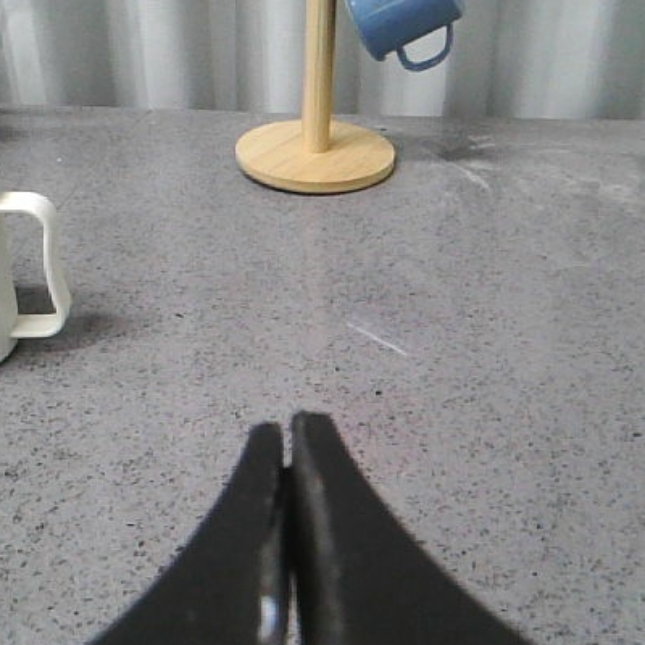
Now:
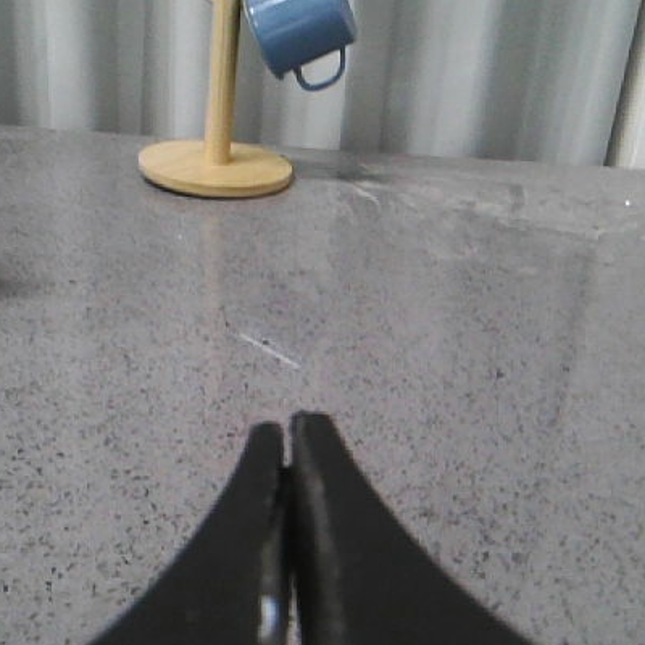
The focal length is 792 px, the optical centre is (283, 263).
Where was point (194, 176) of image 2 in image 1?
[293, 170]
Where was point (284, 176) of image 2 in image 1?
[387, 163]
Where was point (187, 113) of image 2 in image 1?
[283, 84]
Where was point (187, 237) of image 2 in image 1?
[291, 249]
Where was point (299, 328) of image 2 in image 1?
[412, 372]
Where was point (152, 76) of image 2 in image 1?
[245, 46]
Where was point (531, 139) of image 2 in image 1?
out of view
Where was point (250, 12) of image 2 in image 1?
out of view
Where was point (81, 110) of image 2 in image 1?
[175, 87]
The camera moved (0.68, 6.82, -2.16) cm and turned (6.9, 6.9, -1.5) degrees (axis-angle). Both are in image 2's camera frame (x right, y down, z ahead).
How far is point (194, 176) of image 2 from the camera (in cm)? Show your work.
In image 1: (293, 170)
Lens distortion: small
Without the rotation = (293, 170) rotated by (-6.9, -6.9, 1.5) degrees = (199, 265)
Disparity in y = 265 - 176 = 89 px
Pixels from centre = 265 - 263 = 2 px
Depth = (focal length * move down - pixels from centre * move ahead) / disparity = (792 * 6.82 - 2 * (-2.16)) / 89 = (5401.44 - (-4.32)) / 89 = 5405.76 / 89 = 60.7 cm
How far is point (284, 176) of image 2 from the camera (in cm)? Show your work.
In image 1: (387, 163)
Lens distortion: small
Without the rotation = (387, 163) rotated by (-6.9, -6.9, 1.5) degrees = (292, 261)
Disparity in y = 261 - 176 = 85 px
Pixels from centre = 261 - 263 = -2 px
Depth = (focal length * move down - pixels from centre * move ahead) / disparity = (792 * 6.82 - (-2) * (-2.16)) / 85 = (5401.44 - 4.32) / 85 = 5397.12 / 85 = 63.5 cm
